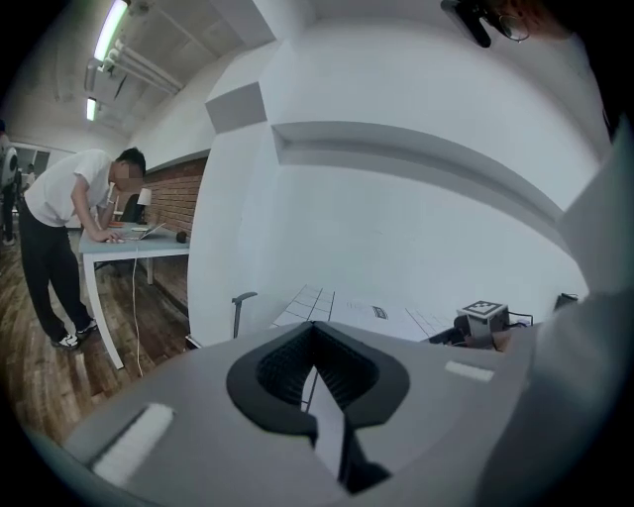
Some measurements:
Question: For this image, determine the depth of pixel column 184, row 301. Answer in a sentence.
Answer: The depth is 107.8 centimetres.

Question: Along the viewing direction, how far away is pixel column 408, row 280? Answer in a sentence.
Answer: I'd estimate 61.9 centimetres.

Question: Pixel column 311, row 113 closer than 40 centimetres to the lens? Return a boolean.
Answer: False

